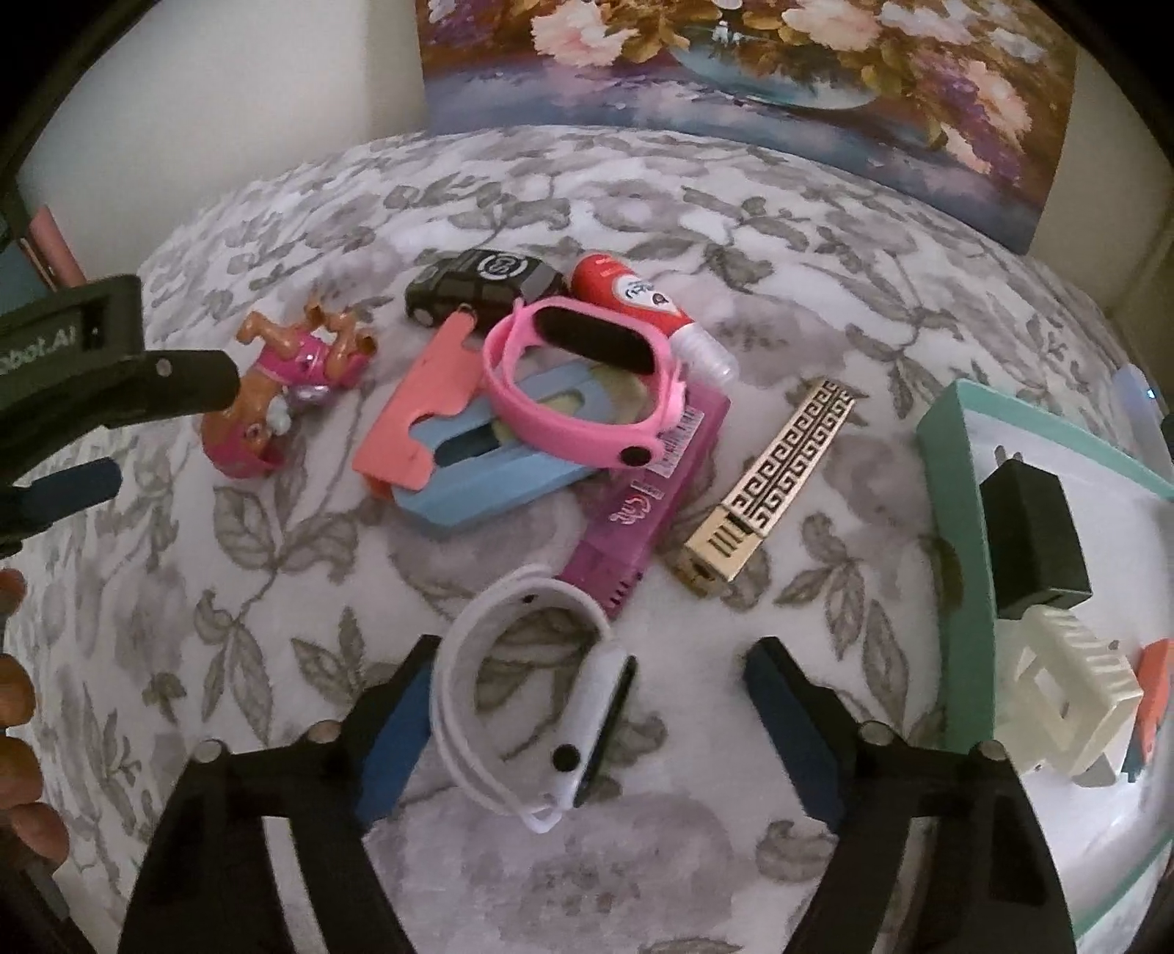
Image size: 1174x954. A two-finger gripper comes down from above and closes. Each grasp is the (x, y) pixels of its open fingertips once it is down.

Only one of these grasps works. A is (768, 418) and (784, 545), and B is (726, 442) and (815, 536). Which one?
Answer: B

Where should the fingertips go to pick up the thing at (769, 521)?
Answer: [[725, 448], [820, 523]]

